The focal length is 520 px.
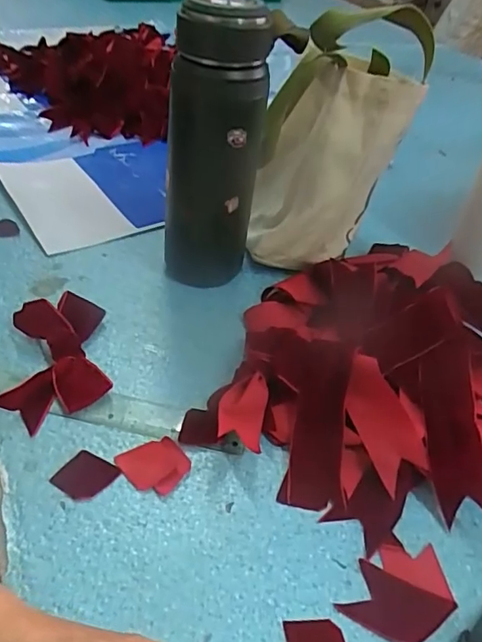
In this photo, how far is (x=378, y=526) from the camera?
14.08 inches

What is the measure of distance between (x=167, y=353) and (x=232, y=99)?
213 mm

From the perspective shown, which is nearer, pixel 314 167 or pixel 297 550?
pixel 297 550

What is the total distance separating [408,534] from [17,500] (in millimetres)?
262

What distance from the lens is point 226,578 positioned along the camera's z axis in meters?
0.323

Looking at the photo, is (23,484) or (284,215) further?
(284,215)

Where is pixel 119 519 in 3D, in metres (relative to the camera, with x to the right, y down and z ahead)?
(-0.080, 0.131, 0.341)

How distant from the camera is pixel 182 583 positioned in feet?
1.040

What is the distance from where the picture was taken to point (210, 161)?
441 millimetres

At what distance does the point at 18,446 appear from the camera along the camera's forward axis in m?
0.370

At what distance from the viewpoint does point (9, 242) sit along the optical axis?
21.60 inches

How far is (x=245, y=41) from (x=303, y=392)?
0.261m

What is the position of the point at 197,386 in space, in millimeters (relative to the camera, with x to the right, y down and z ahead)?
(-36, 54, 429)

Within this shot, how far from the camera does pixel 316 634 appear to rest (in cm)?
30.5

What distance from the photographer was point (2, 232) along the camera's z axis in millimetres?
558

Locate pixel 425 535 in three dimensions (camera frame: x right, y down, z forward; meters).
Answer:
(0.125, 0.145, 0.359)

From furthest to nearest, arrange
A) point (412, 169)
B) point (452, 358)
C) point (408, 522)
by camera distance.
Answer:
1. point (412, 169)
2. point (452, 358)
3. point (408, 522)

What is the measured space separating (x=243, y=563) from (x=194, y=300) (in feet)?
0.840

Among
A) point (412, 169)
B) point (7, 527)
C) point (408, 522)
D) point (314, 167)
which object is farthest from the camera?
point (412, 169)

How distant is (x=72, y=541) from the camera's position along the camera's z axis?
1.071 feet

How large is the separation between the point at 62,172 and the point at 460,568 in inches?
23.81

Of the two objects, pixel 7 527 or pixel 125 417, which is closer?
pixel 7 527

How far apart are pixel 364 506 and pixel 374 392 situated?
0.079 m
